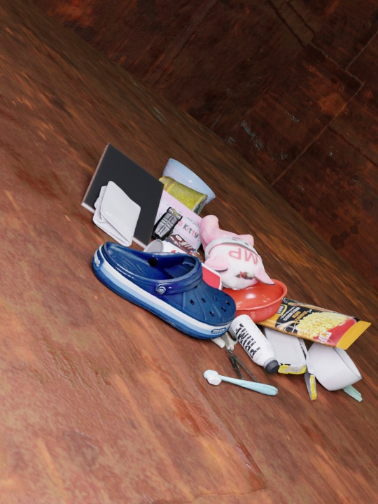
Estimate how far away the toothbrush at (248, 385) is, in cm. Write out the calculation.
Edges: (203, 375), (277, 394)
Actual size parallel to the image plane ≈ 11.3 cm
Size in pixels = √((277 - 203)² + (394 - 375)²) = 76 px
Focal length ≈ 640 px
Depth = focal length · actual size / size in pixels = 640 · 11.3 / 76 = 95.2 cm
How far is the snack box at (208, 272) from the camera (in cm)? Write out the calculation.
Edges: (170, 235), (223, 287)
Actual size parallel to the image plane ≈ 14.3 cm
Size in pixels = √((223 - 170)² + (287 - 235)²) = 74 px
Depth = focal length · actual size / size in pixels = 640 · 14.3 / 74 = 123.7 cm
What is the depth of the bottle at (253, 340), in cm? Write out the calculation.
Edges: (234, 318), (277, 371)
Actual size parallel to the image plane ≈ 11.6 cm
Size in pixels = √((277 - 234)² + (371 - 318)²) = 68 px
Depth = focal length · actual size / size in pixels = 640 · 11.6 / 68 = 109.2 cm
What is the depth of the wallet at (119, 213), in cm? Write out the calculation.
Edges: (109, 181), (128, 246)
Actual size parallel to the image plane ≈ 11.8 cm
Size in pixels = √((128 - 109)² + (246 - 181)²) = 68 px
Depth = focal length · actual size / size in pixels = 640 · 11.8 / 68 = 111.1 cm
